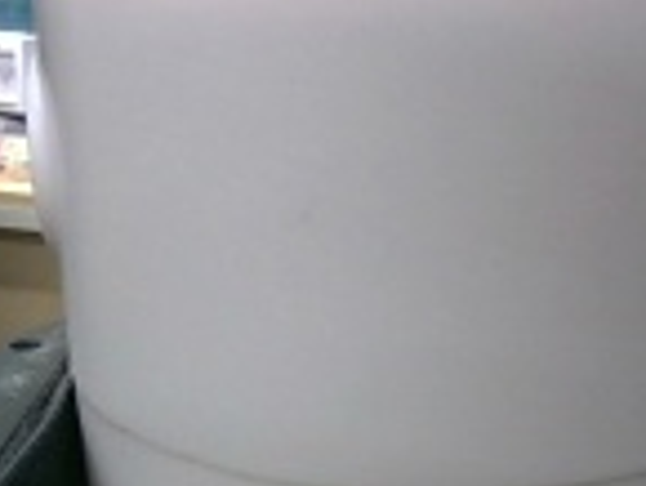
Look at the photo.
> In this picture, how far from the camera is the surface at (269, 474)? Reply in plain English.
Somewhere near 2.5 inches.
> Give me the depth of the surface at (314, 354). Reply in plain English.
The camera is 2.4 inches from the surface at (314, 354).
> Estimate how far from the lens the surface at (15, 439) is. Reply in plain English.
I'd say 3.0 inches.
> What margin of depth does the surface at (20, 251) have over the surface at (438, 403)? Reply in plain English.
Around 63.2 inches deeper.
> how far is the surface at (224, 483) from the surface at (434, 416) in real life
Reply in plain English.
roughly 0.6 inches
